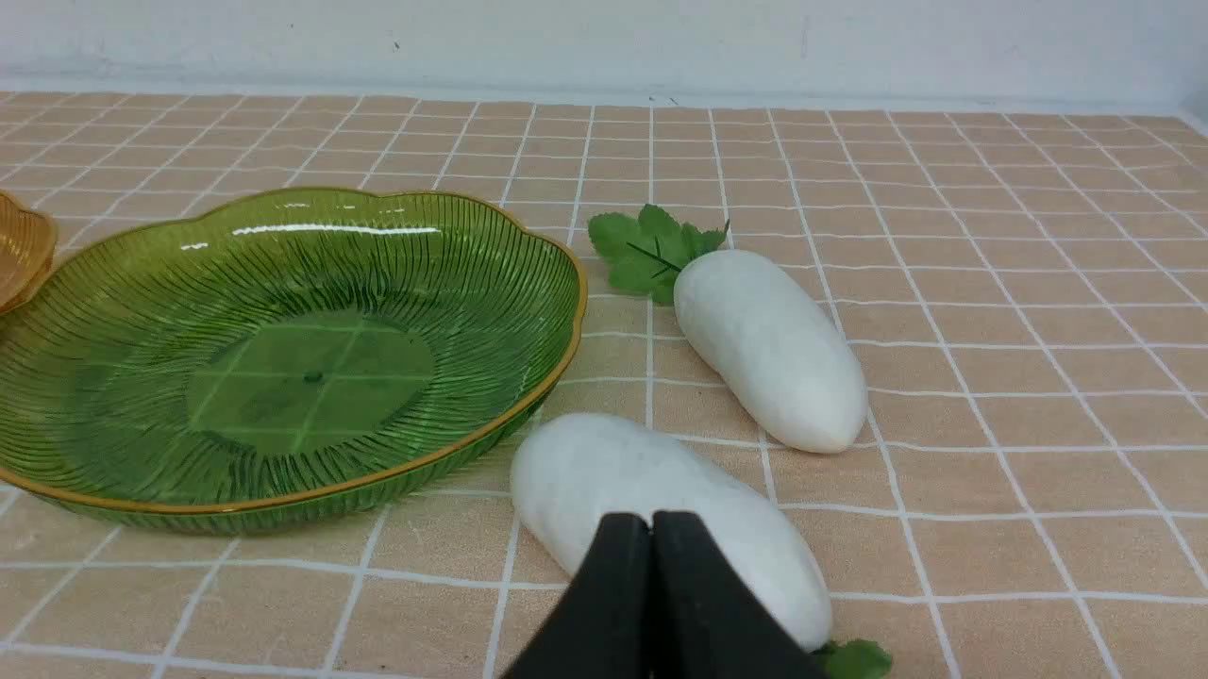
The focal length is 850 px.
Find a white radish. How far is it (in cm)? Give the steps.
Position in the image: (761, 333)
Endpoints: (730, 388), (821, 310)
Size in the image = √((821 - 730)² + (388 - 310)²) = 120 px
Actual size ≈ 5.2 cm
Depth = focal length · actual size / size in the image = 850 · 5.2 / 120 = 36.8 cm
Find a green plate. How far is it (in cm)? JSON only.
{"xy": [287, 350], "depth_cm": 41.5}
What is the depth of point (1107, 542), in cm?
31.4
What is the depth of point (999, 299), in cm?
46.3
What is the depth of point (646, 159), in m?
0.63
